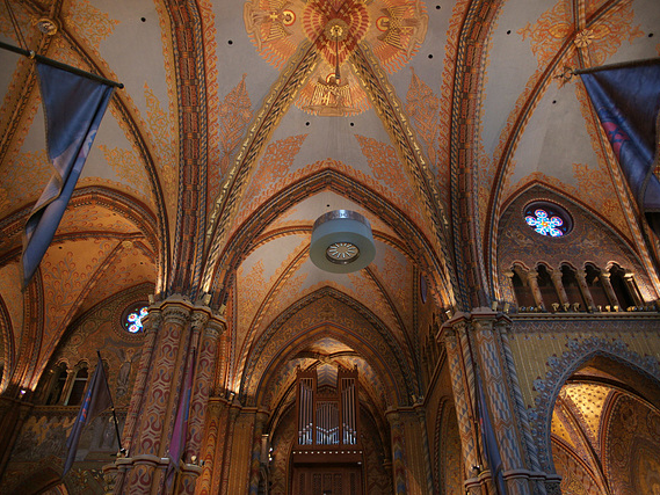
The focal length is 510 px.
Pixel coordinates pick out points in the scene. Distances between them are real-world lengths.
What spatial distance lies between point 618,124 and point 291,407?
676 inches

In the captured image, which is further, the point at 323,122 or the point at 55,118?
the point at 323,122

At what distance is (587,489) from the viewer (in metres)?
12.4

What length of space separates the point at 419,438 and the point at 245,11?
36.1 feet

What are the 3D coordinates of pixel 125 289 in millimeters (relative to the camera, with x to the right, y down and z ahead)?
(-6014, 1230, 15082)

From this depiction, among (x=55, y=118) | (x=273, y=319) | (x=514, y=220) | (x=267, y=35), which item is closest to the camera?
(x=55, y=118)

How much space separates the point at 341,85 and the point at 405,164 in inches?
84.1

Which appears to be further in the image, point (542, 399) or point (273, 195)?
point (273, 195)

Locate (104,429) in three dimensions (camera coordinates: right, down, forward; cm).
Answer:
(-565, 457, 1286)

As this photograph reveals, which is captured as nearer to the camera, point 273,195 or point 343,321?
point 273,195

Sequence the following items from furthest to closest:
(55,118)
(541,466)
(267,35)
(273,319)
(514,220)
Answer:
(273,319) → (514,220) → (267,35) → (541,466) → (55,118)

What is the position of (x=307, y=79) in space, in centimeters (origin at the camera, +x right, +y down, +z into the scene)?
(-45, -346, 1045)

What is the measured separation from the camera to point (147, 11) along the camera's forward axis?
9.12m

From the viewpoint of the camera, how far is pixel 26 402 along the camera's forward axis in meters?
12.8

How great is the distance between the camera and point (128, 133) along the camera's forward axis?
10.3 meters

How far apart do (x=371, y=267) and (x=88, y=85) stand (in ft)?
33.1

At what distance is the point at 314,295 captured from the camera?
15.3 m

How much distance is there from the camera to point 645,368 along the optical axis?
9.09 meters

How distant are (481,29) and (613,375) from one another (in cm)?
701

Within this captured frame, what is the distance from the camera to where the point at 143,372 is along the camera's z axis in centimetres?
825

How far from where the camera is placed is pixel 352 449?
46.9ft

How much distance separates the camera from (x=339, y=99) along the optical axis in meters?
10.8

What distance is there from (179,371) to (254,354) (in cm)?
631
